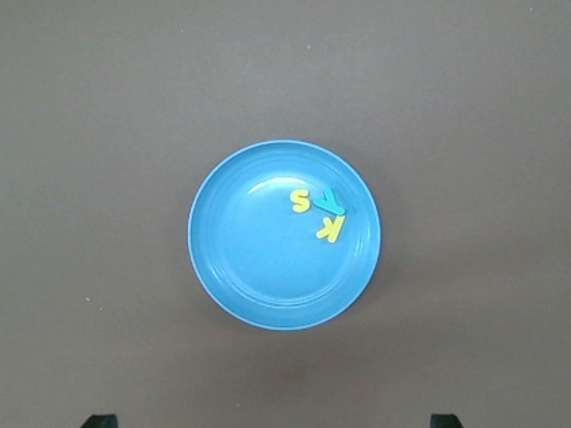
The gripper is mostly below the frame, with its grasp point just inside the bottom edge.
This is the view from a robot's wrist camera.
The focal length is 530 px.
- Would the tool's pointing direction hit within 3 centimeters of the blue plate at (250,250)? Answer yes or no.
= No.
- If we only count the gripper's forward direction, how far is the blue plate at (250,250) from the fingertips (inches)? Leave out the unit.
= 15.7
